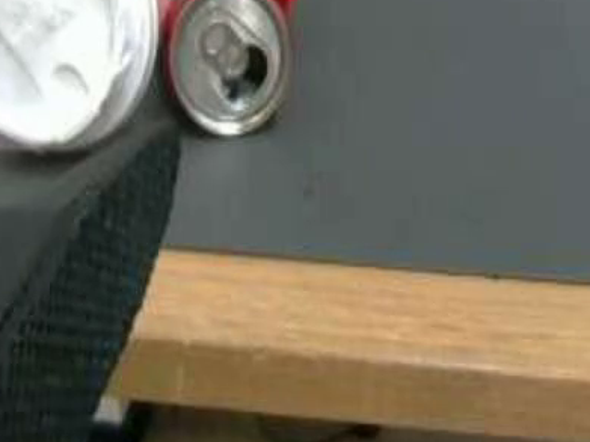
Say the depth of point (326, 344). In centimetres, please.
Roughly 23.4 centimetres.
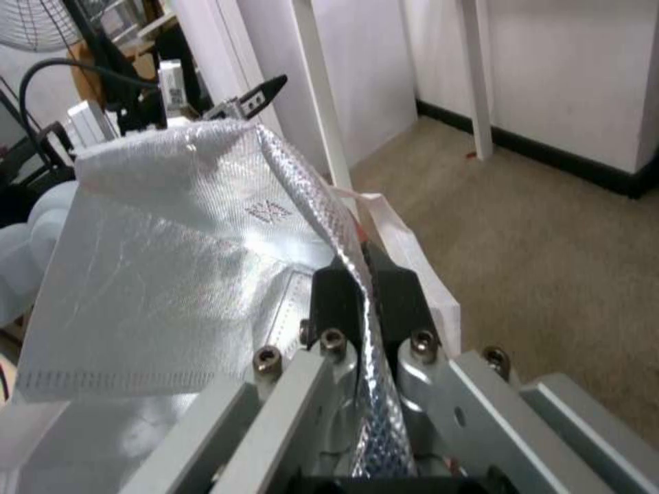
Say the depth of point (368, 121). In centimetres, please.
Roughly 146.5 centimetres.
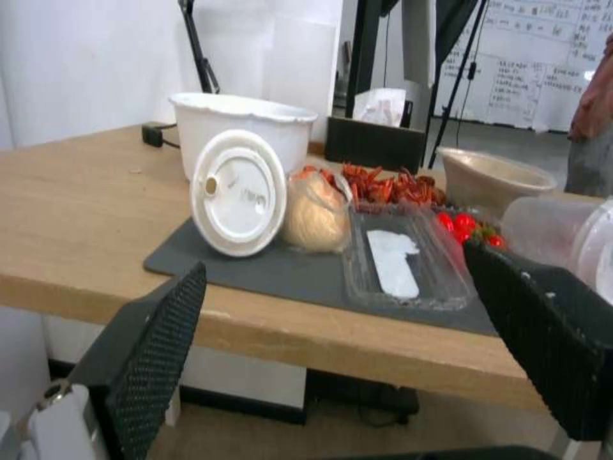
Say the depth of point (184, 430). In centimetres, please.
Roughly 99.8 centimetres.
